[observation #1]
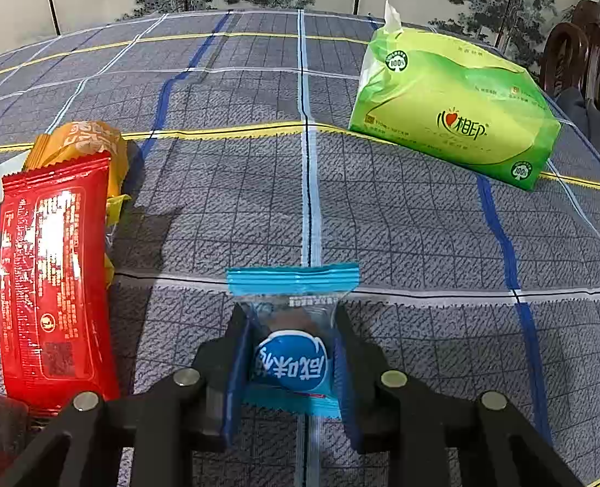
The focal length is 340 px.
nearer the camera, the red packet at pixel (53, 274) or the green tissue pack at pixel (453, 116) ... the red packet
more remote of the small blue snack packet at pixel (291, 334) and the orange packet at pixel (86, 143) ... the orange packet
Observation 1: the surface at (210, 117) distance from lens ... 21.0 cm
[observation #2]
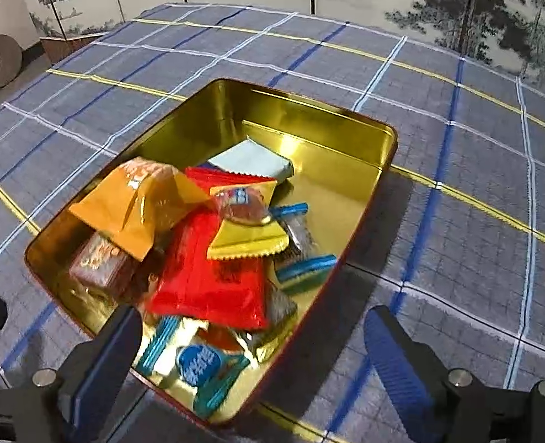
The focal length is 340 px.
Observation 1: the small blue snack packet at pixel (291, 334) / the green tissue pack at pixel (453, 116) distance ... 15.3 cm
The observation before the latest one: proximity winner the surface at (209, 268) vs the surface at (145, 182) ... the surface at (209, 268)
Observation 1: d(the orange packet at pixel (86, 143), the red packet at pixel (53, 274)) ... 7.8 cm
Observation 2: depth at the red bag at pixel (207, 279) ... 17.3 cm
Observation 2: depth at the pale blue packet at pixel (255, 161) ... 26.2 cm
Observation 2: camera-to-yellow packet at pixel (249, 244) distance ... 17.3 cm
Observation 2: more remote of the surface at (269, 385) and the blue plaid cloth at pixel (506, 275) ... the blue plaid cloth at pixel (506, 275)
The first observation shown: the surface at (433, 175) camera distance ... 18.3 cm
